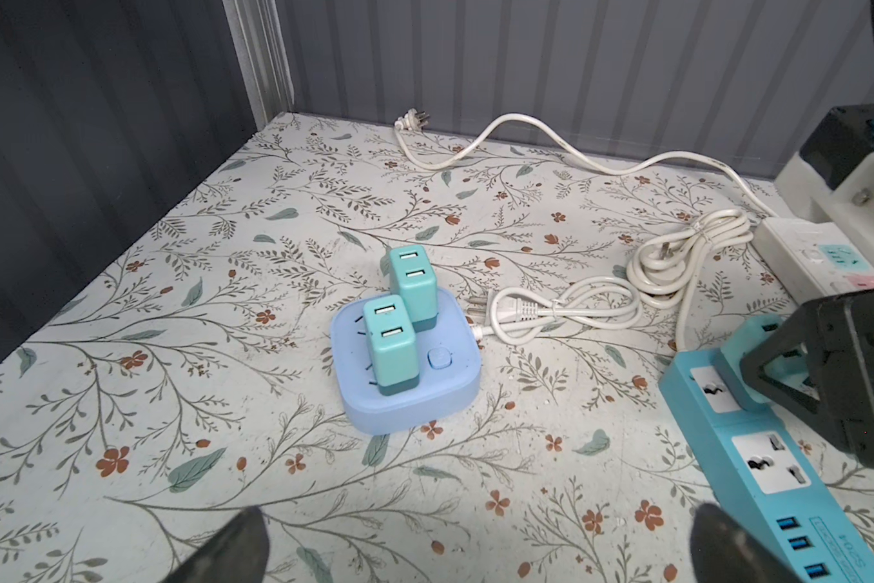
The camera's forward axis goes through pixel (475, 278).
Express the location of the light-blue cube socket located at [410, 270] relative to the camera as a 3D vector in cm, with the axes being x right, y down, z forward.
-4.6, -0.7, 29.3

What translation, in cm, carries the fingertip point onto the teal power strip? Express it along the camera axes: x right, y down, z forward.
17.0, 6.0, 16.0

